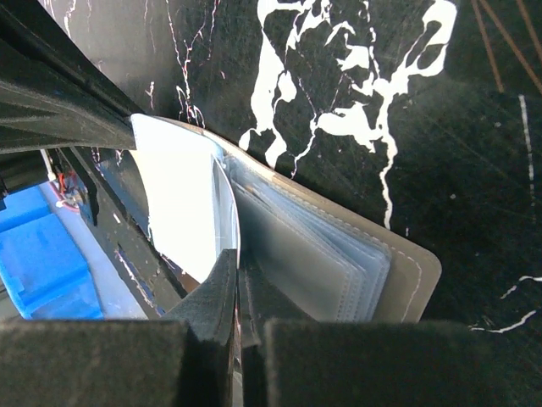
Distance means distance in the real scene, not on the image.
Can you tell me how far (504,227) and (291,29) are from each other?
0.236 feet

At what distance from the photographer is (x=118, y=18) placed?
17.0 centimetres

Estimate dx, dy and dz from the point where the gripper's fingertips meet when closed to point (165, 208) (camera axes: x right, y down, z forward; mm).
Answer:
(-44, -18, 45)

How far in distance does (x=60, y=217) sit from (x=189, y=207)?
509 millimetres

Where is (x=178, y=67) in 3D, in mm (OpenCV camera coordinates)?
(-39, -56, 150)

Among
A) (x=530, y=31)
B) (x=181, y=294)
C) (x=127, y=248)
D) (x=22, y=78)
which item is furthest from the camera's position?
(x=127, y=248)

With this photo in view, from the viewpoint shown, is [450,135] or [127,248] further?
[127,248]

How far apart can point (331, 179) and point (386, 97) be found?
1.23 inches

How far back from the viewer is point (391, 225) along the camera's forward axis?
4.11 inches

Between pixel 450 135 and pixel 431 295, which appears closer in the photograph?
pixel 450 135

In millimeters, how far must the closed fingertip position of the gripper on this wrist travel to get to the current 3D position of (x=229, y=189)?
27

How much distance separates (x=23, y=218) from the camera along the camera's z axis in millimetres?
584

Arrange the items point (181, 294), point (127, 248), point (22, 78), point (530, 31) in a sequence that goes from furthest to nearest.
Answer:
1. point (127, 248)
2. point (181, 294)
3. point (22, 78)
4. point (530, 31)

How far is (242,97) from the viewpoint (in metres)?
0.128

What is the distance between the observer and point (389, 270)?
0.360 feet

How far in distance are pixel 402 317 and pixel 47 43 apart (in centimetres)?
15.5

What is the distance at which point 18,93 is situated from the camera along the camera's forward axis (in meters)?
0.132

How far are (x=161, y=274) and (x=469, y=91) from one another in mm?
271

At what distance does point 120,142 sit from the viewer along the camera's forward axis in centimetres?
16.7

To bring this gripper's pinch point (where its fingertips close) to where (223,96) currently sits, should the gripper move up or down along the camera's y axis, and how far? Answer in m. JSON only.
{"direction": "up", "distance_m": 0.060}

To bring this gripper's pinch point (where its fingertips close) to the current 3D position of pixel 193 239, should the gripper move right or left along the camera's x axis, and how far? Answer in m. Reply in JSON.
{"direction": "left", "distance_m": 0.027}

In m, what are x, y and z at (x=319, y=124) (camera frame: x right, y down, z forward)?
(0.014, -0.023, 0.108)

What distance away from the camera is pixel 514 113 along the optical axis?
0.239 feet

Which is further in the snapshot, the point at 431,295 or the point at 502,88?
the point at 431,295

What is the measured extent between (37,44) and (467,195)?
0.146 metres

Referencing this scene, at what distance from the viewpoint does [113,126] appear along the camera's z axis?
0.515 ft

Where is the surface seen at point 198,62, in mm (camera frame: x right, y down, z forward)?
(-28, -54, 138)
